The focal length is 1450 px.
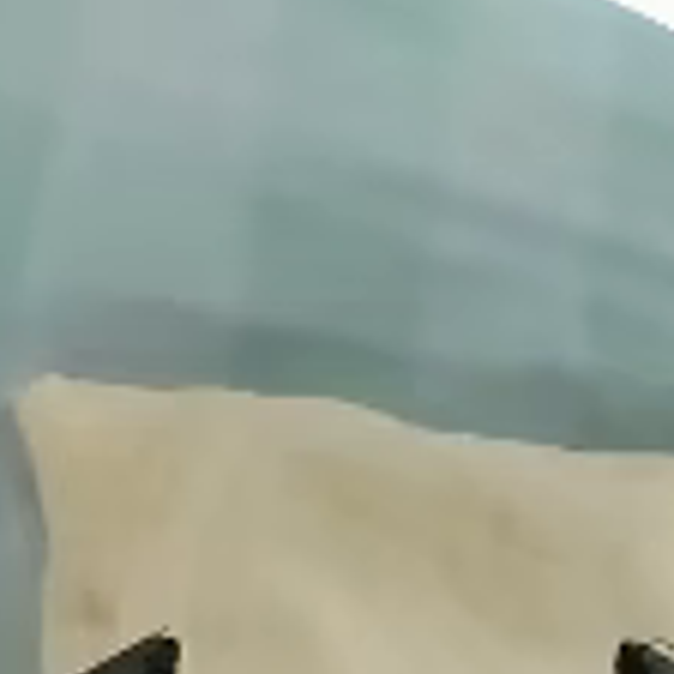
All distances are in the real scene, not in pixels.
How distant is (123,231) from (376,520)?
0.232 feet

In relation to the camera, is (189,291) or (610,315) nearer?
(189,291)

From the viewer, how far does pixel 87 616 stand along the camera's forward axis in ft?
0.80

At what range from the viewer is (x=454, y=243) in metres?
0.29

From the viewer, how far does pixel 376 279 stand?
28.1 cm

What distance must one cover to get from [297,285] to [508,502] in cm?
6.1

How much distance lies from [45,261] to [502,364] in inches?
3.71

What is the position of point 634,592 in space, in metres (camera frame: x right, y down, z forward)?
(0.063, 0.054, 0.299)

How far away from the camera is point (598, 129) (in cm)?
31.2

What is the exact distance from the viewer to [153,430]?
0.26 meters

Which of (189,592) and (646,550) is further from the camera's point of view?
(646,550)

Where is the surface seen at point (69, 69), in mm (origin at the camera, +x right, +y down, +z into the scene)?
(-46, -46, 258)

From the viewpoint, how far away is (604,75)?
0.32 metres

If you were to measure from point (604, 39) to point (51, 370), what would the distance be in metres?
0.14

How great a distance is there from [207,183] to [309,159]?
0.02 metres

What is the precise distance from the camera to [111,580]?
9.76 inches

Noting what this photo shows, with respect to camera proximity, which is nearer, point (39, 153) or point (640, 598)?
point (39, 153)

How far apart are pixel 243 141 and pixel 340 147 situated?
0.066 ft

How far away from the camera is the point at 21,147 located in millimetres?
252

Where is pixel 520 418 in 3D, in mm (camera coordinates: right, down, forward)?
(37, 16, 292)

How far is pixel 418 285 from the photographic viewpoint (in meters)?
0.28
